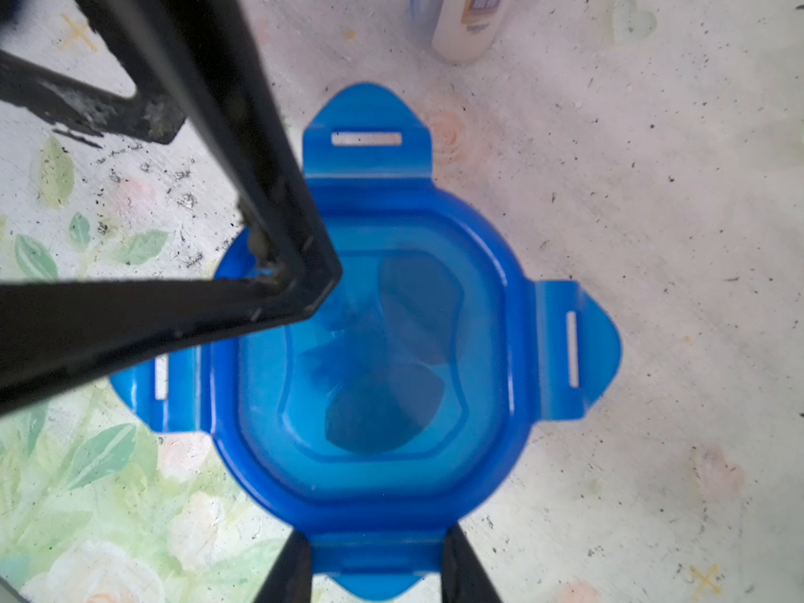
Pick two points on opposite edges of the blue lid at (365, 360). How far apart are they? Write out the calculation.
True span ≈ 8.4 cm
Edge pixels: (250, 493), (487, 222)
Span in the image = sqrt((487 - 250)^2 + (493 - 222)^2) = 360 px
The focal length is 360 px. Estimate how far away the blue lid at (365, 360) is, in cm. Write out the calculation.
Distance = focal length * true span / span in the image = 360 * 8.4 / 360 = 8.4 cm
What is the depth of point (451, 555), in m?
0.080
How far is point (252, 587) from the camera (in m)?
0.229
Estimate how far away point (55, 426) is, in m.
0.226
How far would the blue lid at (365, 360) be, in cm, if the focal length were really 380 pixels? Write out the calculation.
Distance = focal length * true span / span in the image = 380 * 8.4 / 360 = 8.9 cm
